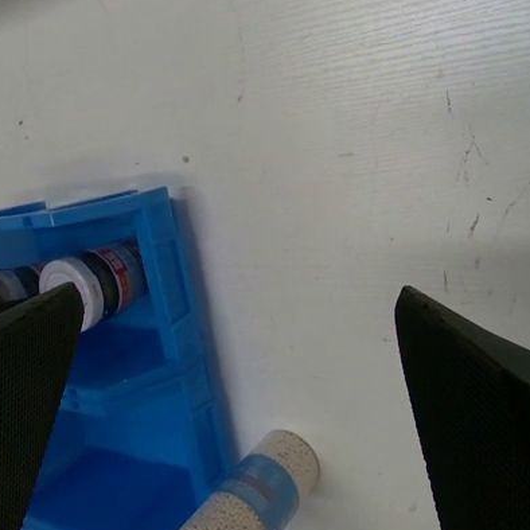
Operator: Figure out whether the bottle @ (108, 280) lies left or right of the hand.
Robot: left
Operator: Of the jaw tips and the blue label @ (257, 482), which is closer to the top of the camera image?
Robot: the jaw tips
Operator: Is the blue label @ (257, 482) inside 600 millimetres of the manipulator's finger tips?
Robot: yep
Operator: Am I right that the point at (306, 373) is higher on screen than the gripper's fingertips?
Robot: nope
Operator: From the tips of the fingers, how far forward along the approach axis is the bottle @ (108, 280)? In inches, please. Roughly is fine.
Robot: 6 inches
